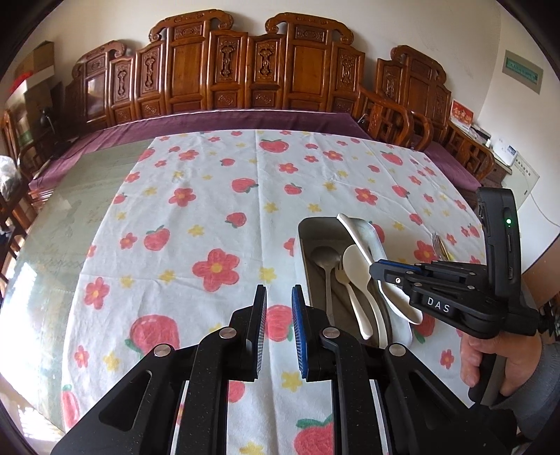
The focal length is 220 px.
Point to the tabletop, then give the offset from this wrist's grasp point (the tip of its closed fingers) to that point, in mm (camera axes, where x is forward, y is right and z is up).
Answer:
[210,196], offset (265, -133, 115)

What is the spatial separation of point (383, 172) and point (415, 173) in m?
0.149

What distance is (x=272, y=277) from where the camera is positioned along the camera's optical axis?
0.989 ft

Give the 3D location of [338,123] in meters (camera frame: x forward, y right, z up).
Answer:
(1.008, 0.315, 0.618)

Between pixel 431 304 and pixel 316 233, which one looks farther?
pixel 316 233

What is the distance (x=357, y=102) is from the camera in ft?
3.474

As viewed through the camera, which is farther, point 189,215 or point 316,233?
point 189,215

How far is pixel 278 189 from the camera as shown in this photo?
16.65 inches

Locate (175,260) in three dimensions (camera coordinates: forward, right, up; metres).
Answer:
(0.301, -0.159, -0.034)

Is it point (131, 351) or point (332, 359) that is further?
point (131, 351)

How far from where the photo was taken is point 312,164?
499 millimetres

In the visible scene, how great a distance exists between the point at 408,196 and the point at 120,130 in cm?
140.6

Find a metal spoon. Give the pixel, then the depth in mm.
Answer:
(326, 261), 321 mm

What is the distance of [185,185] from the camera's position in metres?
0.413

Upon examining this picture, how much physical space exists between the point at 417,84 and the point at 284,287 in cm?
162.1

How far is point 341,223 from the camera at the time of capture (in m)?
0.312

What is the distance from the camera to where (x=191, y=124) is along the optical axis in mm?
880

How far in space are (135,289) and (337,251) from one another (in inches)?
12.44

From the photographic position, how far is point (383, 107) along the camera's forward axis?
822 millimetres
